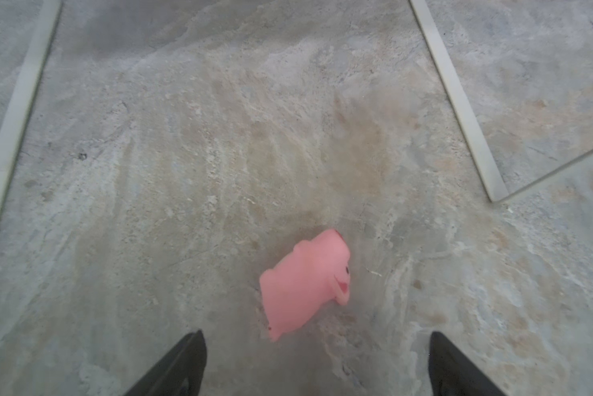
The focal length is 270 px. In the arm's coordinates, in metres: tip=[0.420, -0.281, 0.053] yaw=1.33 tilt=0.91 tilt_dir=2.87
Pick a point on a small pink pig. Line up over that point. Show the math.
Small pink pig: at (308, 278)
Where the gripper would land: (312, 338)
Error right in the image ≈ -0.002 m
Error up in the image ≈ 0.022 m
Image right, in the arm's axes = (cos(yaw), sin(yaw)) = (cos(1.33), sin(1.33)) = (0.238, 0.971)
Image up, in the arm's axes = (-sin(yaw), cos(yaw)) = (-0.971, 0.238)
Move = error right · image right + error up · image up = -0.002 · (0.238, 0.971) + 0.022 · (-0.971, 0.238) = (-0.022, 0.003) m
New position = tip + move = (0.420, -0.281) + (-0.022, 0.003) = (0.398, -0.278) m
Distance to move = √((-0.022)² + 0.003²) = 0.022 m
Lined up to begin with (within 0.02 m)? 0.022 ≥ 0.02, so no
